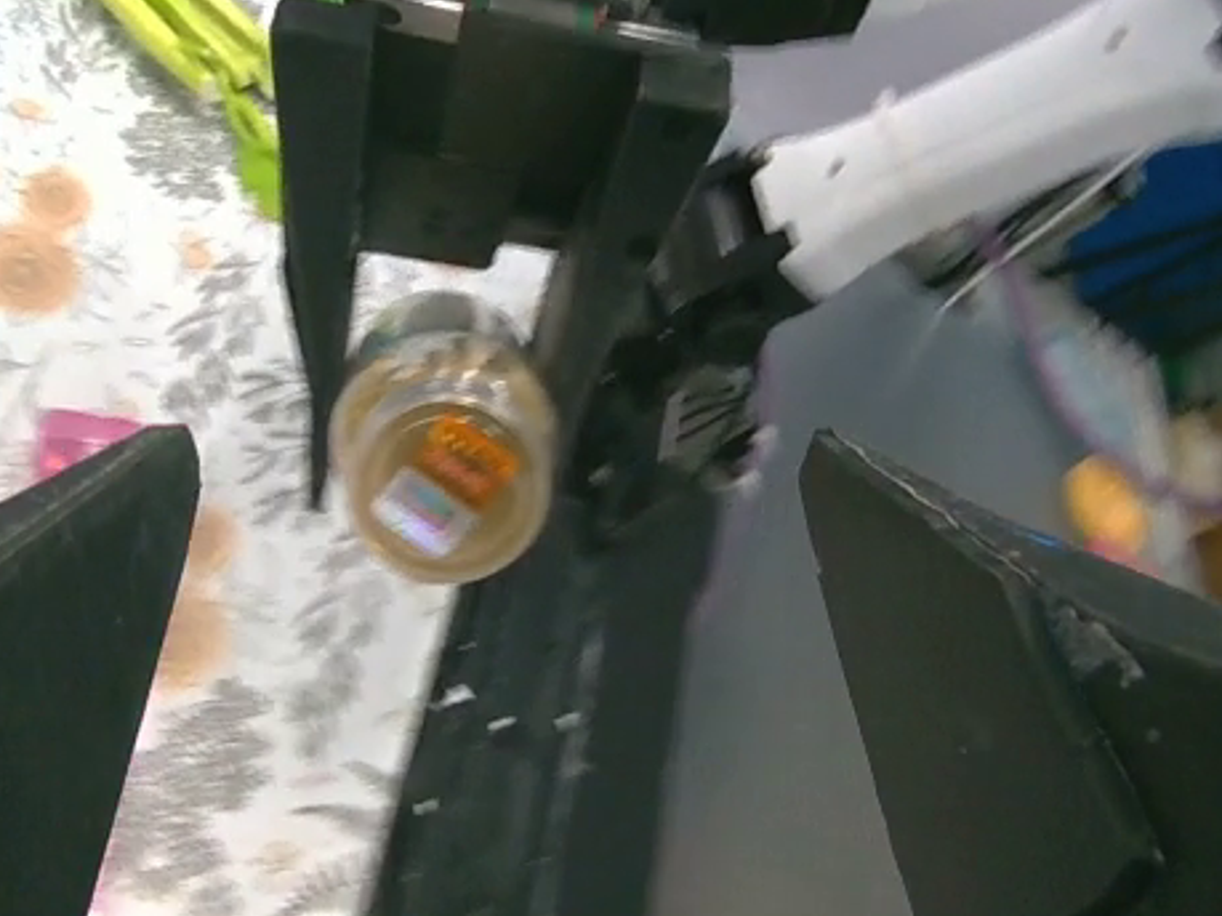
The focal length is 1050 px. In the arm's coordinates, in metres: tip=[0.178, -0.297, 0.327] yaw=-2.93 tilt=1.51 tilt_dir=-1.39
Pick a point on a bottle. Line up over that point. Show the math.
Bottle: pixel (443, 430)
Spot straight below the gripper: (49, 813)
Error right in the image ~ 0.012 m
Error up in the image ~ 0.028 m
Image right, in the arm's axes = (cos(yaw), sin(yaw)) = (cos(-2.93), sin(-2.93)) = (-0.978, -0.210)
Image up, in the arm's axes = (-sin(yaw), cos(yaw)) = (0.210, -0.978)
Move = error right * image right + error up * image up = 0.012 * (-0.978, -0.210) + 0.028 * (0.210, -0.978) = (-0.006, -0.030) m
Target = tip + move = (0.178, -0.297) + (-0.006, -0.030) = (0.172, -0.327) m
Length of the move = sqrt((-0.006)**2 + (-0.030)**2) = 0.031 m
Already lined up (within 0.02 m)? 0.031 >= 0.02, so no
